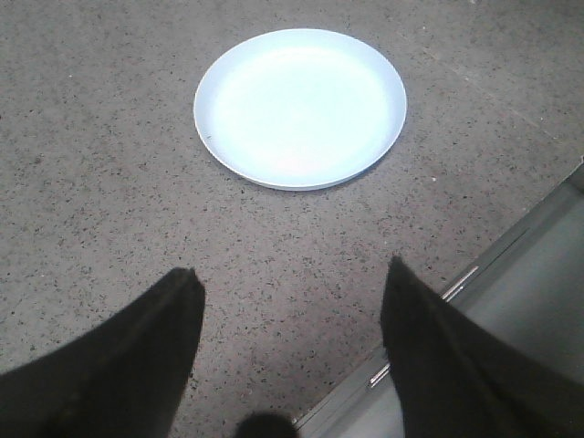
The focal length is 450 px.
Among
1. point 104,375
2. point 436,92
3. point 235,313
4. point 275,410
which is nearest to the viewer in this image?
point 104,375

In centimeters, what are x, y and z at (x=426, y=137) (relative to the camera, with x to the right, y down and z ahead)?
(11.5, -5.3, 38.6)

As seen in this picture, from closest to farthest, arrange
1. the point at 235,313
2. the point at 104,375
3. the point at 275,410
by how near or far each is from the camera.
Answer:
the point at 104,375 < the point at 275,410 < the point at 235,313

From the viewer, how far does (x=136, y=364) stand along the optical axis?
0.270 feet

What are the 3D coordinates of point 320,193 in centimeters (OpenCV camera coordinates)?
(2.3, -0.4, 36.0)

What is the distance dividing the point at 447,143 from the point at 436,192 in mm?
51

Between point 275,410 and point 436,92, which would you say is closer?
point 275,410

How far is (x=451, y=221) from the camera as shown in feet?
1.12

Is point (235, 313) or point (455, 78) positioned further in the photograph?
point (455, 78)

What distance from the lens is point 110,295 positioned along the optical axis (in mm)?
323

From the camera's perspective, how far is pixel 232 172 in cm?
37.5

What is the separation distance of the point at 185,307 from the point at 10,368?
0.27m

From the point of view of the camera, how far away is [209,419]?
27.7 centimetres

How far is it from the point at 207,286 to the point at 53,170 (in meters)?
0.18

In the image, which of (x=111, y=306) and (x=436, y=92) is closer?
(x=111, y=306)

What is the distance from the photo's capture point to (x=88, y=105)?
42.4cm

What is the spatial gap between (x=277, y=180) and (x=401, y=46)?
203mm

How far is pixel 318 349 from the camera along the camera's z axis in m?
0.30

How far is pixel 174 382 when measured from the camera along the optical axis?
0.327 feet

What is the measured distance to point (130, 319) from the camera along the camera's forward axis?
0.287ft

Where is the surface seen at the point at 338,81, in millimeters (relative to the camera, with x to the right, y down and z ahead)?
(43, -110, 420)

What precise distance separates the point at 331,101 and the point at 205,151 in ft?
0.40

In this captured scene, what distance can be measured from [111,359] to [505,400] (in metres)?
0.06
